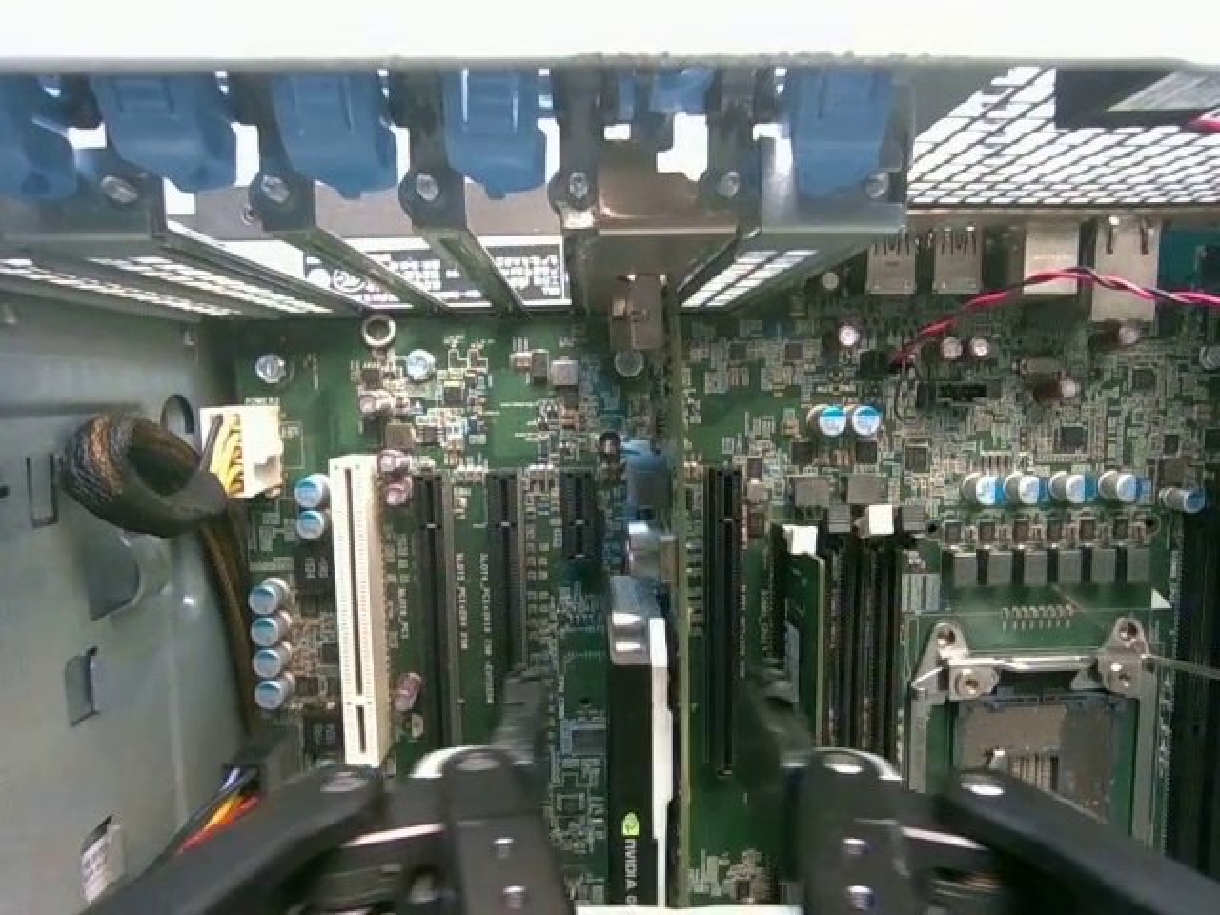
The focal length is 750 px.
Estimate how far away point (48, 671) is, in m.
0.15
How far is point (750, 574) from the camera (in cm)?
21.9
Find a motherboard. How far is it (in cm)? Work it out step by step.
Pixel: (925, 548)
Opposite edges: (266, 626), (1179, 565)
Span in pixels = √((1179 − 266)² + (626 − 565)²) = 915 px
Physical span ≈ 26.7 cm
Depth = focal length × physical span ÷ span in pixels = 750 × 26.7 ÷ 915 = 21.9 cm
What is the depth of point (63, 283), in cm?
13.6
